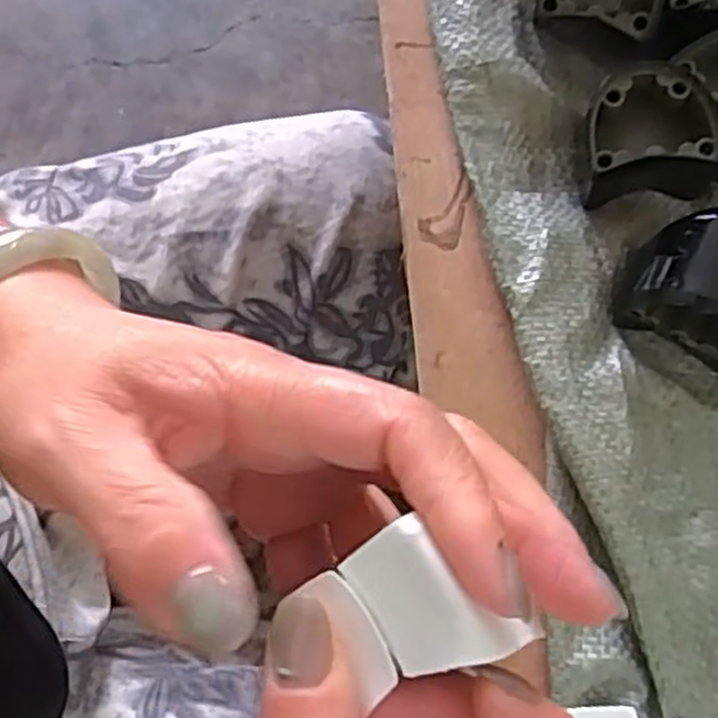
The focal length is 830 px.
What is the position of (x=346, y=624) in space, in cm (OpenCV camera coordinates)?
(-0.3, 5.6, 17.7)

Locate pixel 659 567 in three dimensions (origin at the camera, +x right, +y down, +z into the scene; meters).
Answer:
(0.093, 0.064, 0.255)

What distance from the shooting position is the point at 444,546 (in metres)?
0.167

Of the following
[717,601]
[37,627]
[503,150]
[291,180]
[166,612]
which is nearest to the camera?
[166,612]

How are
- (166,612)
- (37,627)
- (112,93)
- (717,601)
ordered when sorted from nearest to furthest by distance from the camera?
1. (166,612)
2. (717,601)
3. (37,627)
4. (112,93)

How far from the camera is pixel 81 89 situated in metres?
1.143

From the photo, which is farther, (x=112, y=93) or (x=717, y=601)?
(x=112, y=93)

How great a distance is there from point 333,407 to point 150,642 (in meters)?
0.302

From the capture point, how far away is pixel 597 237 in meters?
0.300

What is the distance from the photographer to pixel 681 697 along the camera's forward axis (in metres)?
0.253

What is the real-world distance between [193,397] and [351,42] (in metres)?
1.076

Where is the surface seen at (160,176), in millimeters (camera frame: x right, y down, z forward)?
(-107, -99, 446)

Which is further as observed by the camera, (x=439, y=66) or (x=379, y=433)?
(x=439, y=66)

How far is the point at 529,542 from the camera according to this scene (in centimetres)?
17.9

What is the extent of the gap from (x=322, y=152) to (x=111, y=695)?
0.969 ft

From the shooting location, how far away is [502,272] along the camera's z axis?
29.1 cm

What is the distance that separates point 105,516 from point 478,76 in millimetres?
225

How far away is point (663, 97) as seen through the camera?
28.9cm

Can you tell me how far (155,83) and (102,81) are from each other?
7.1 cm

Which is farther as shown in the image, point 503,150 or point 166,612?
point 503,150

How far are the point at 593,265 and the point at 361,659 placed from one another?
175 millimetres

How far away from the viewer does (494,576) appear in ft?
0.533

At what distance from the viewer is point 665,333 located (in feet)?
0.952
